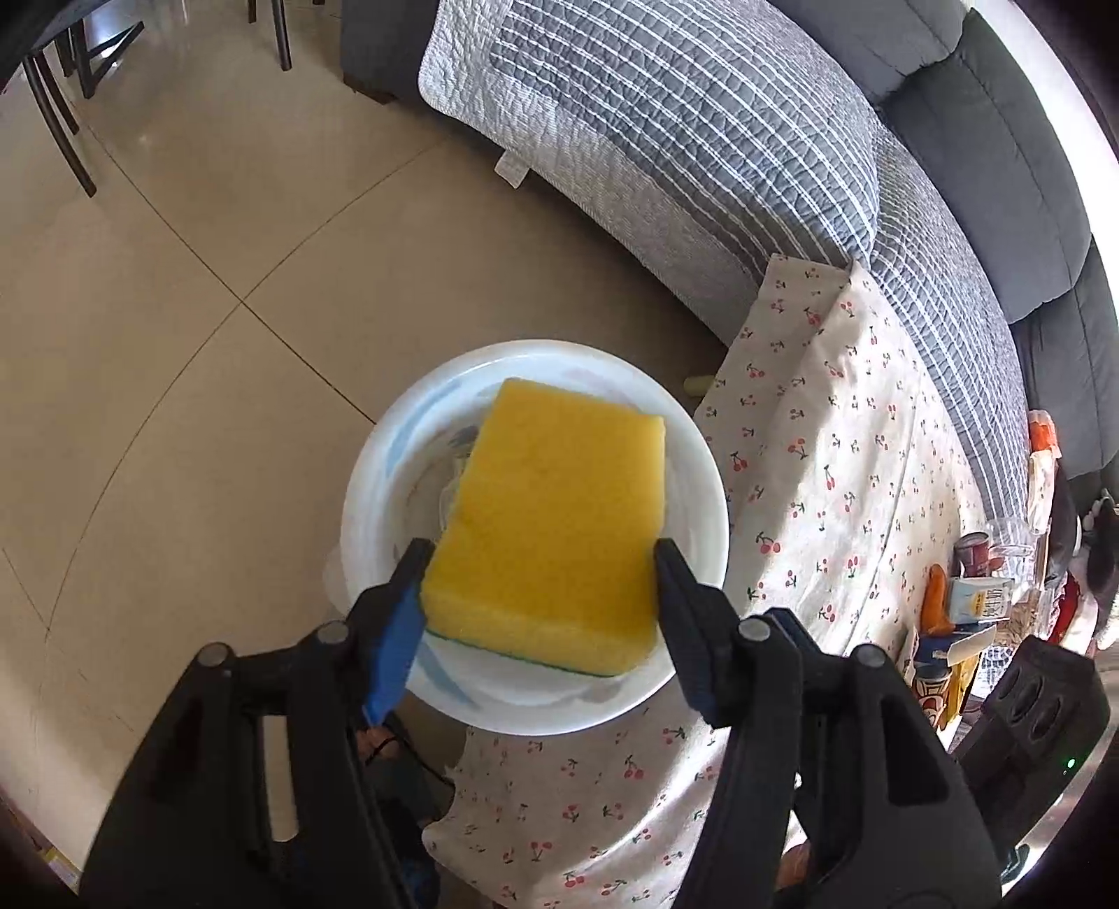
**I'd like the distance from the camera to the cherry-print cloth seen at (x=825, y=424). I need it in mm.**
245 millimetres.

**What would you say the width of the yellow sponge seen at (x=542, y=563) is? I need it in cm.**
Something like 5.4 centimetres.

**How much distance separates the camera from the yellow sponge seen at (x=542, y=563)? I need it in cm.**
10.5 centimetres.

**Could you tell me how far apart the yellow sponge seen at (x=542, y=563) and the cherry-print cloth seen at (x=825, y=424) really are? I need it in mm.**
roughly 241 millimetres

